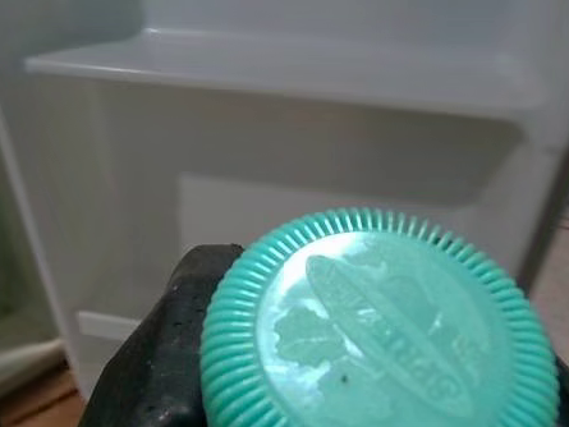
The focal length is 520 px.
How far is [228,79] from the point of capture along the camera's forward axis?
11.82 inches

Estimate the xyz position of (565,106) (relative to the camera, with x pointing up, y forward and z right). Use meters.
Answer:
(0.053, 0.259, 0.141)

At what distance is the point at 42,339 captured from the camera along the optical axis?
61.3 centimetres

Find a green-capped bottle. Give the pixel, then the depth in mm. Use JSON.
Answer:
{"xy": [375, 354], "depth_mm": 58}

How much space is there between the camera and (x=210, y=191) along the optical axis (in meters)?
0.434

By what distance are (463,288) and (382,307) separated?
0.011 metres

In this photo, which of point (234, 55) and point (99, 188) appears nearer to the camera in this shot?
point (234, 55)

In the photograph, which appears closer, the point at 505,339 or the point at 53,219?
the point at 505,339

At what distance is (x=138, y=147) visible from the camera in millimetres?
424

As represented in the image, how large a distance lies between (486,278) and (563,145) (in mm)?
239

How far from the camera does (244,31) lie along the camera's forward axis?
339mm

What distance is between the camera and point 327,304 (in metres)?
0.061

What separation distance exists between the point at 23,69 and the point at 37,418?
16.65 inches

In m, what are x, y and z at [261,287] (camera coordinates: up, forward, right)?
(-0.009, 0.061, -0.003)

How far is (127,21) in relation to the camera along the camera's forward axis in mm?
351

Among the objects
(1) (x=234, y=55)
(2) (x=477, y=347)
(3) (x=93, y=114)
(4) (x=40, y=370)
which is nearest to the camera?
(2) (x=477, y=347)

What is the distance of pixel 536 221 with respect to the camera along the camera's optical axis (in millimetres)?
301

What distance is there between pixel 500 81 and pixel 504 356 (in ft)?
0.903
